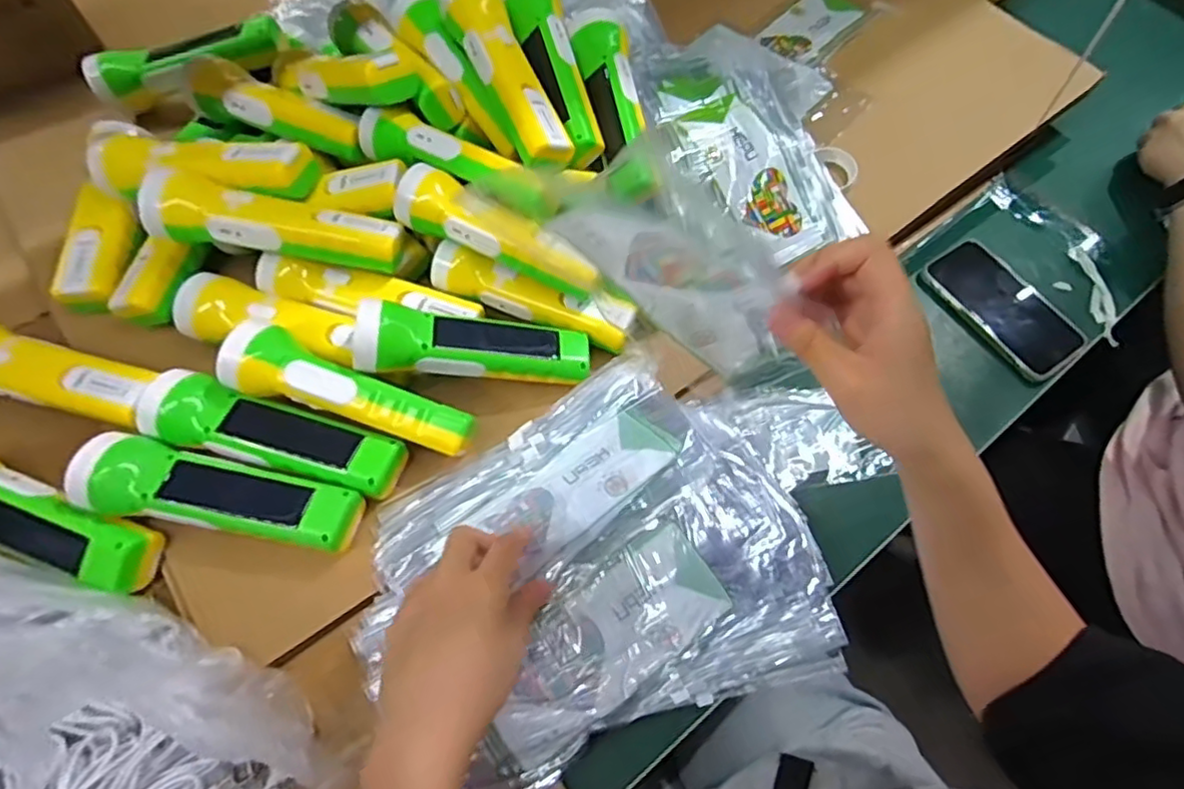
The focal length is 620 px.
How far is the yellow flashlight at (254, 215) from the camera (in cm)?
46.3
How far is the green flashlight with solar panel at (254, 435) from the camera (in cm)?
43.2
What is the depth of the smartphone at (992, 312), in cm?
58.3
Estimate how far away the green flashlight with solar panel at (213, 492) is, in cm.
40.3
